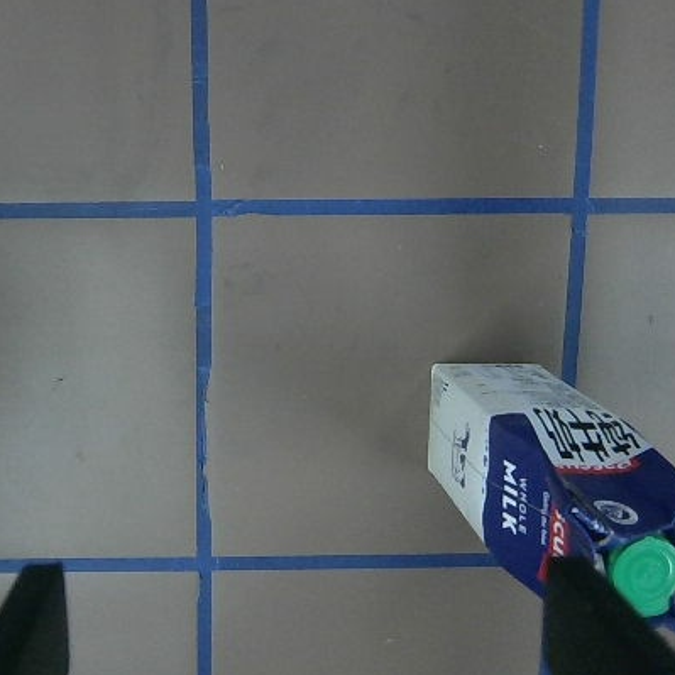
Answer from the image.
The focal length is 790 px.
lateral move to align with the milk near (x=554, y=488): right: 12.5 cm
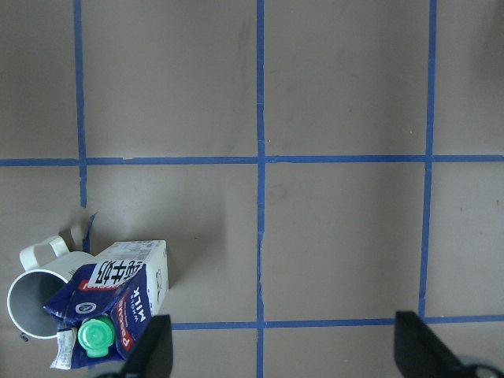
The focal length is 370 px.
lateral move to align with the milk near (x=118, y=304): left: 13.8 cm
